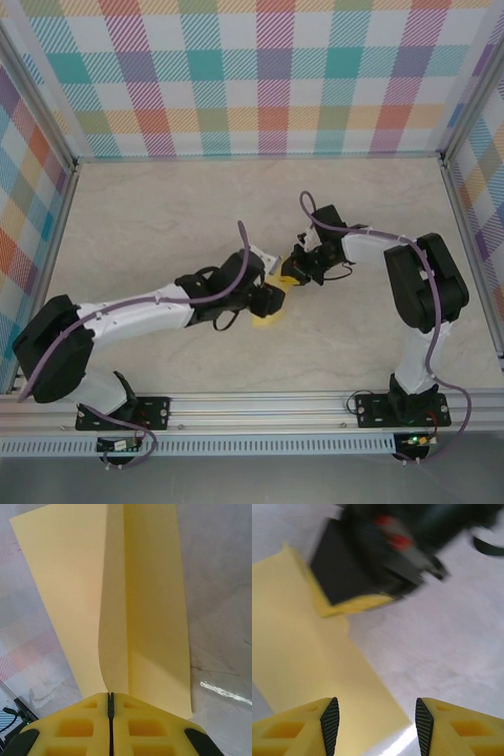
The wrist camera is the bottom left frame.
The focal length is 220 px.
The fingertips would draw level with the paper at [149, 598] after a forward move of 1.1 cm.
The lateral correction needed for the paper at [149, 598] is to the right.
